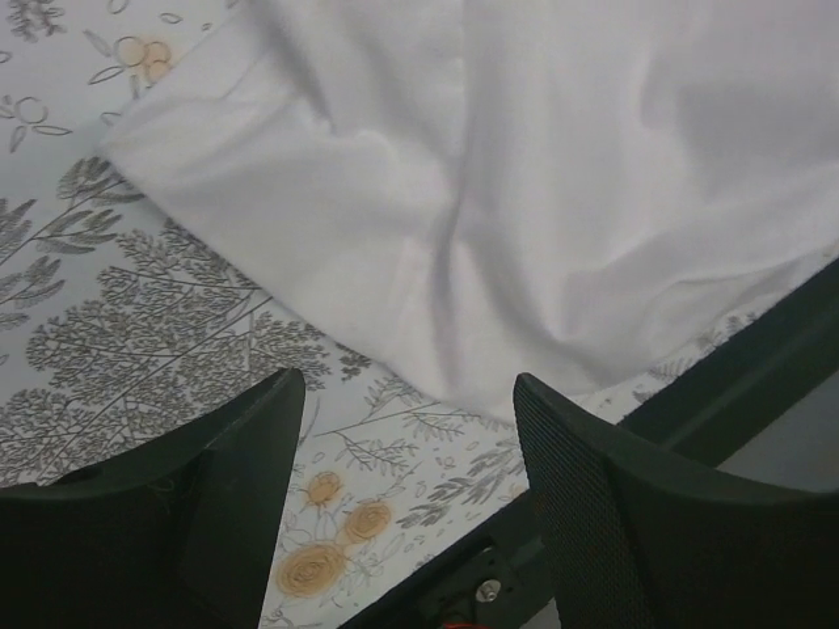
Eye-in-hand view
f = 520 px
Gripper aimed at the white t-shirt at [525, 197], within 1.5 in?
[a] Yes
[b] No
b

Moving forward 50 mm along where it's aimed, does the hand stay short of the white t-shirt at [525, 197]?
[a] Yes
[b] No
a

